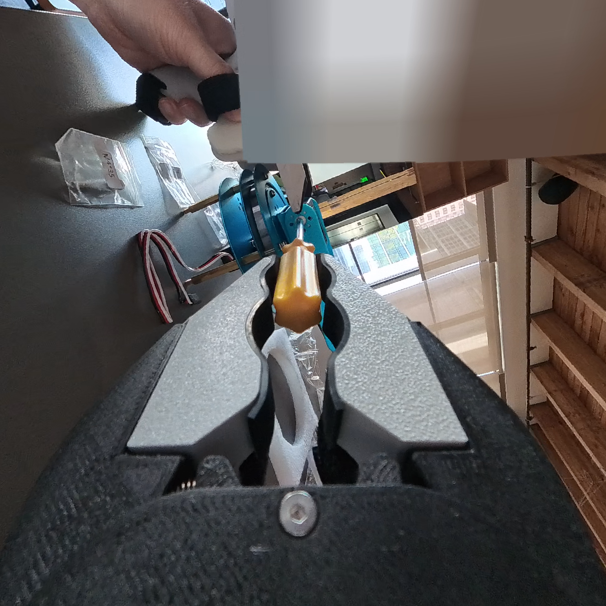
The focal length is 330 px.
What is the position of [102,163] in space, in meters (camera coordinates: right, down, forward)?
(-0.116, -0.081, 0.185)

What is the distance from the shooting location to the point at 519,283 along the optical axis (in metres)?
4.17

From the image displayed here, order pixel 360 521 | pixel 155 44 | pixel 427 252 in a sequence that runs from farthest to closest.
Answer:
pixel 427 252, pixel 155 44, pixel 360 521

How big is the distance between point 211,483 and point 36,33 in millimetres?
254

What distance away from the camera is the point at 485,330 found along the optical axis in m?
4.91

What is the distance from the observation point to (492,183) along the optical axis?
10.164ft

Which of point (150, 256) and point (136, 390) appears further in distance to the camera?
point (150, 256)

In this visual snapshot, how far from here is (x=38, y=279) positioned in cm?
13.7

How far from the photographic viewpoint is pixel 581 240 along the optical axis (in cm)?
342.8

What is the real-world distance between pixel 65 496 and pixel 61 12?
0.29m

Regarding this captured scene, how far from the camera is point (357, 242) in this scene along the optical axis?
13.772 ft

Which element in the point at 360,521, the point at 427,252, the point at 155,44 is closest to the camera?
the point at 360,521

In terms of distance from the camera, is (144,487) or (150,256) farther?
(150,256)

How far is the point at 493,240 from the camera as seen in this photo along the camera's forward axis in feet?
12.62

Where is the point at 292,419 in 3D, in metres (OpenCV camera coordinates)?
(-0.010, 0.120, 0.353)

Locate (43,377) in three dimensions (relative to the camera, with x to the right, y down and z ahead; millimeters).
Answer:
(-99, 28, 128)

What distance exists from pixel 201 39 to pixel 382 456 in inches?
9.85

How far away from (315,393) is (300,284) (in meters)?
0.38

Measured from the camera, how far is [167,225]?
0.795 ft

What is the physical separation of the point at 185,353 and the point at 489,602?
0.237 feet

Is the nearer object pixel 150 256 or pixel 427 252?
pixel 150 256

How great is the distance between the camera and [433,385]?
76 millimetres

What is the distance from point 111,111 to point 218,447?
25.0 centimetres
